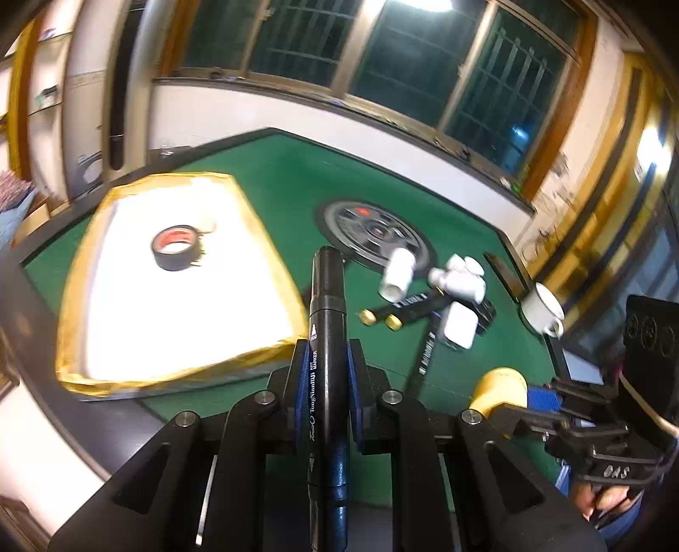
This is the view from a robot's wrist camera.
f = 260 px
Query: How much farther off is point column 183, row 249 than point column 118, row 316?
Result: approximately 6.5 centimetres
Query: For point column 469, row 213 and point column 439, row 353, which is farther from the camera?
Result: point column 469, row 213
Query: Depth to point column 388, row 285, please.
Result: approximately 30.1 centimetres
